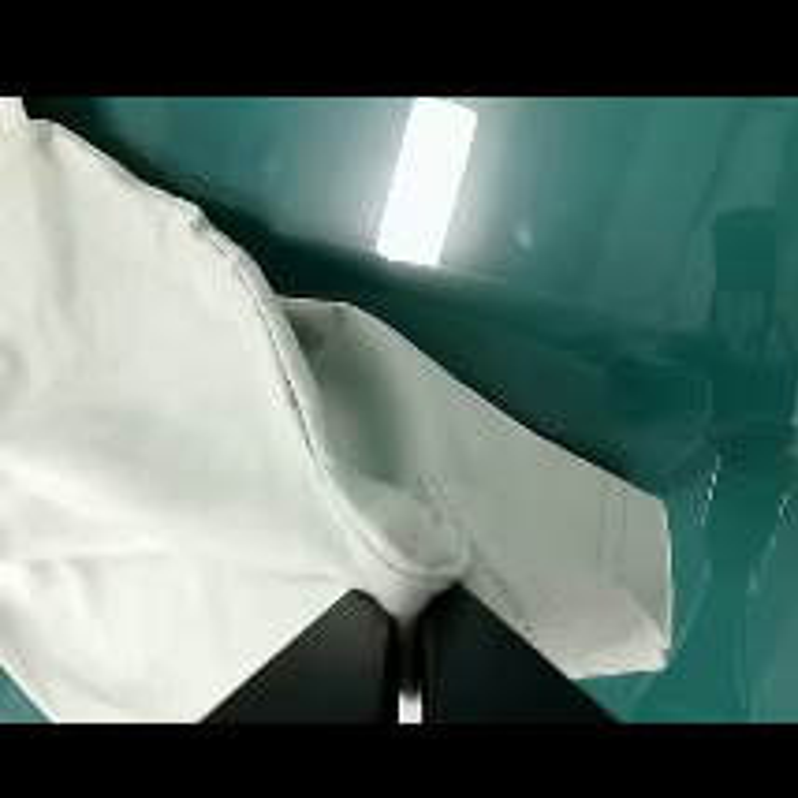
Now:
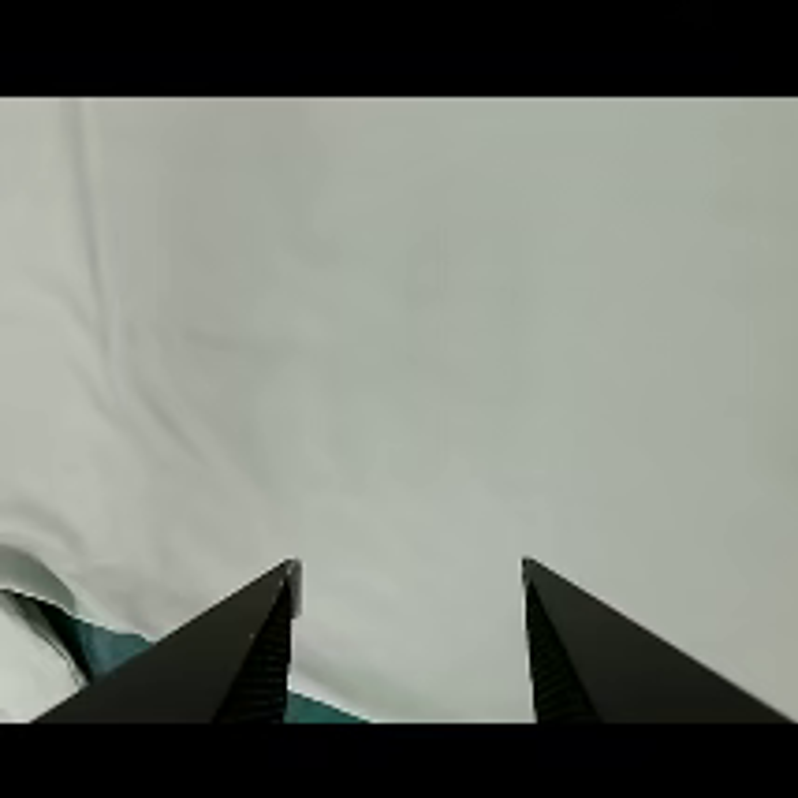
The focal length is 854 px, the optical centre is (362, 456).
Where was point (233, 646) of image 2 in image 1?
on the gripper
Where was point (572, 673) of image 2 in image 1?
on the gripper
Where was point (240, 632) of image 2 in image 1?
on the gripper
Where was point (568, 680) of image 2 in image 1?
on the gripper
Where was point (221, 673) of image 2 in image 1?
on the gripper
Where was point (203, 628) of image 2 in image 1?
on the gripper
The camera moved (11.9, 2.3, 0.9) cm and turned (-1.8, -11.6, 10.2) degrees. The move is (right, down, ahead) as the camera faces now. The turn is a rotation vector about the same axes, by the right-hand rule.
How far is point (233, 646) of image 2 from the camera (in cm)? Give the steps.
Same point in image 1: it moves with the camera, so can't triangulate
Depth by eye ≈ 12.7 cm
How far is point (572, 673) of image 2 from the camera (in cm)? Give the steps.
Same point in image 1: it moves with the camera, so can't triangulate
Depth by eye ≈ 13.0 cm
